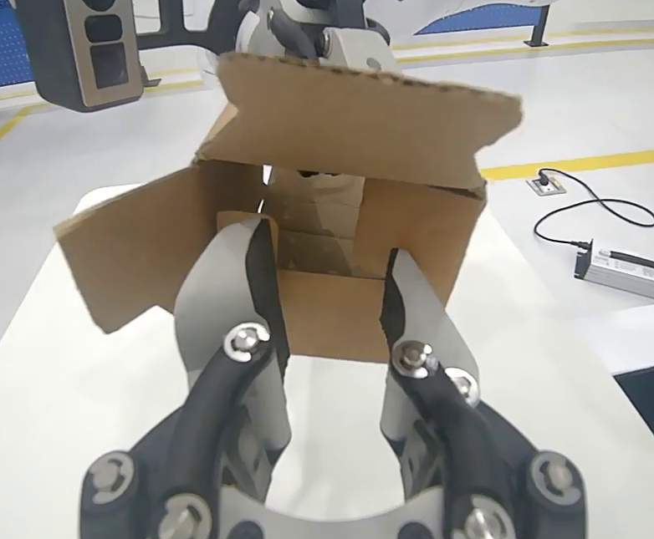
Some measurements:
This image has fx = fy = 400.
distant one of the floor socket at pixel (x=551, y=185), the point at (x=173, y=165) = The point at (x=173, y=165).
more distant: the point at (x=515, y=70) or the grey power brick at pixel (x=628, y=271) = The point at (x=515, y=70).
the point at (x=513, y=149) z distance from camera = 6ft.
camera range to the point at (x=83, y=184) = 6ft.
